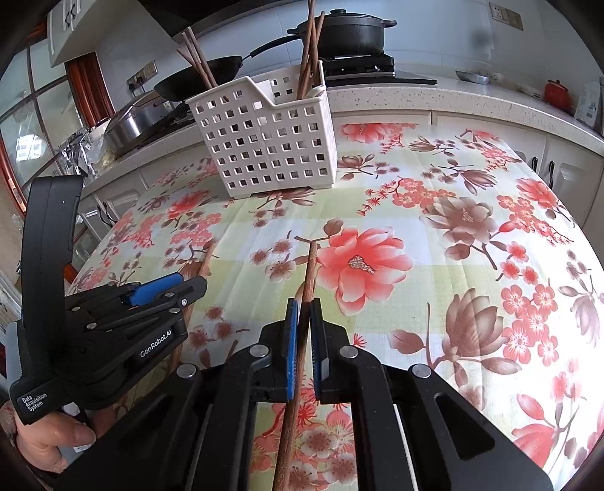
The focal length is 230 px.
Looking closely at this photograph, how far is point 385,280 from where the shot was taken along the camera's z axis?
0.533 feet

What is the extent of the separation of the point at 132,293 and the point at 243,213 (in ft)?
0.528

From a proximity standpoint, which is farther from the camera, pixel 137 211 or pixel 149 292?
pixel 137 211

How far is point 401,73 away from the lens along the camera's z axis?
0.432 meters

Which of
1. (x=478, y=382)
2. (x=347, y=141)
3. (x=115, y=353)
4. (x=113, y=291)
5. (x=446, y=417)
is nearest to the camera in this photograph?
(x=446, y=417)

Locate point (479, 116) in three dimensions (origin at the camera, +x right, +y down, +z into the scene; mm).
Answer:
(305, -231, 267)

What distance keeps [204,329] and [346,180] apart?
0.224 m

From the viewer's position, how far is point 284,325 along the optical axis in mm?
97

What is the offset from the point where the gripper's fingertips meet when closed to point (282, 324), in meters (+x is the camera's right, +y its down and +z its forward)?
(-0.011, -0.003, -0.029)

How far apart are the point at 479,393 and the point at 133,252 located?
41.1 centimetres

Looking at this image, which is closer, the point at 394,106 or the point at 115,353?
the point at 115,353

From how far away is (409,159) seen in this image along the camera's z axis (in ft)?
0.936

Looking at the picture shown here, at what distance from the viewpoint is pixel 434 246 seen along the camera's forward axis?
0.172 metres

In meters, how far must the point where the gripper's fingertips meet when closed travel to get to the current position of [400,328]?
0.062

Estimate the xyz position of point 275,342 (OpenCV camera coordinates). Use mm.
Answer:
(-11, 37, 89)

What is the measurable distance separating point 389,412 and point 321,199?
0.228 meters

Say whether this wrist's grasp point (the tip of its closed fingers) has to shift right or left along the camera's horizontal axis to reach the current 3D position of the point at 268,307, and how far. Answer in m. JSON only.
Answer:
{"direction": "left", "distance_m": 0.027}

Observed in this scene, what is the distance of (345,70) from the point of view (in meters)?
0.440

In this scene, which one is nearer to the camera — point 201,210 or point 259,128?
point 259,128

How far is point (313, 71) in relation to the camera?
0.217 m

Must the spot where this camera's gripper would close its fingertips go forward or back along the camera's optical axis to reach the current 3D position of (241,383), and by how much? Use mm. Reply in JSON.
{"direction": "back", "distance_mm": 67}

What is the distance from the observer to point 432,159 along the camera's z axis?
0.906 feet

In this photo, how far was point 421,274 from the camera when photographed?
158mm

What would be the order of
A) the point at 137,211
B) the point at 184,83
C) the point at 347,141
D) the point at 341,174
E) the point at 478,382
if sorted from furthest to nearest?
the point at 184,83
the point at 137,211
the point at 347,141
the point at 341,174
the point at 478,382

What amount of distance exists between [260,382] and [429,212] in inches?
8.19

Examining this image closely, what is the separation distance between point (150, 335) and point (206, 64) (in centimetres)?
31.2

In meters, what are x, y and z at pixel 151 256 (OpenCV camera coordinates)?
(-0.197, 0.008, 0.257)
